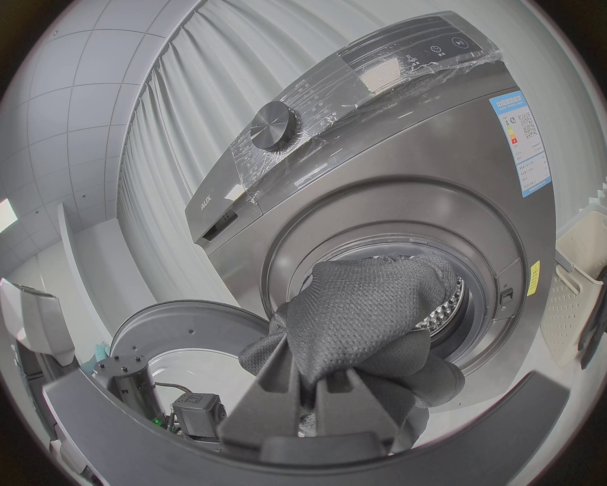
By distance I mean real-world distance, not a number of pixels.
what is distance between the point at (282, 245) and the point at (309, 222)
6.1 cm.

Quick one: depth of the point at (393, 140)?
13.6 cm.

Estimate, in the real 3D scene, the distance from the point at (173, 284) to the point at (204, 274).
78.2 cm.

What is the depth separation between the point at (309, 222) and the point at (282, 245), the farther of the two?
3.4 cm.

